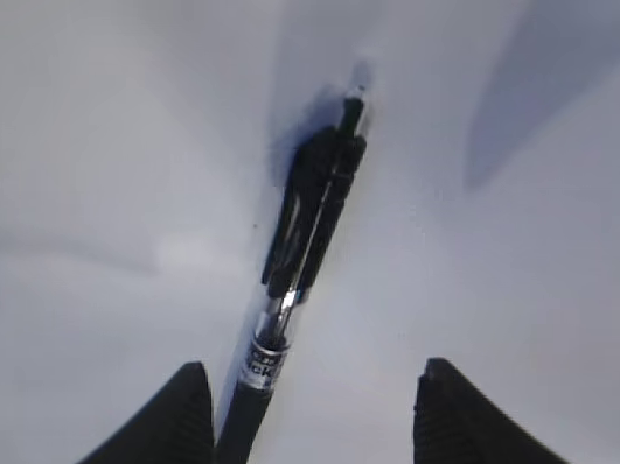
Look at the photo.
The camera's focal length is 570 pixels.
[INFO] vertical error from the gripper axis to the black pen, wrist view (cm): up by 1.2
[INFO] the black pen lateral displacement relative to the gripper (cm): left by 0.2
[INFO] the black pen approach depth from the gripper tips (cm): 3.9
